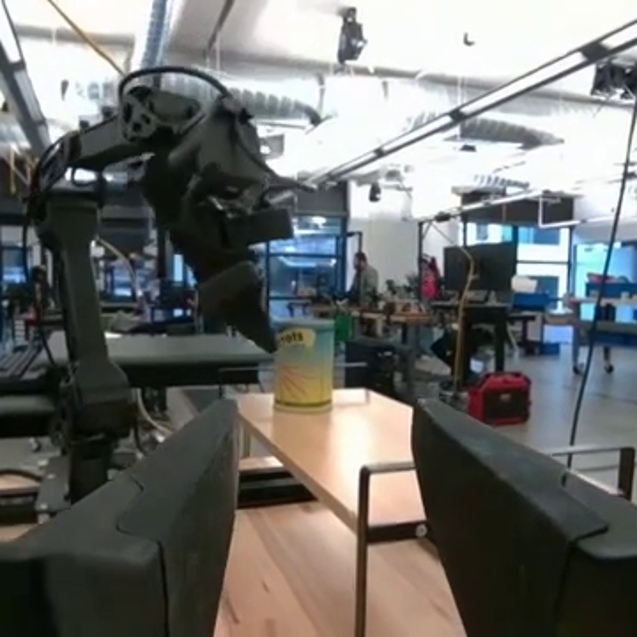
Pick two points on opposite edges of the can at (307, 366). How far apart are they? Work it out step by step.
Actual size: about 6.3 cm
Edge pixels: (276, 366), (333, 366)
Size in the image = 333 - 276 = 57 px
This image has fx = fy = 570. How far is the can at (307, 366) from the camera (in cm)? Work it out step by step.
Depth = focal length * actual size / size in the image = 570 * 6.3 / 57 = 63.0 cm
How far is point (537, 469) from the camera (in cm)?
7.5
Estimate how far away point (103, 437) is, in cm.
69.9
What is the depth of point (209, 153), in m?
0.473
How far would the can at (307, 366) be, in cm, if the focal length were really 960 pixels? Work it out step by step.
Depth = focal length * actual size / size in the image = 960 * 6.3 / 57 = 106.1 cm
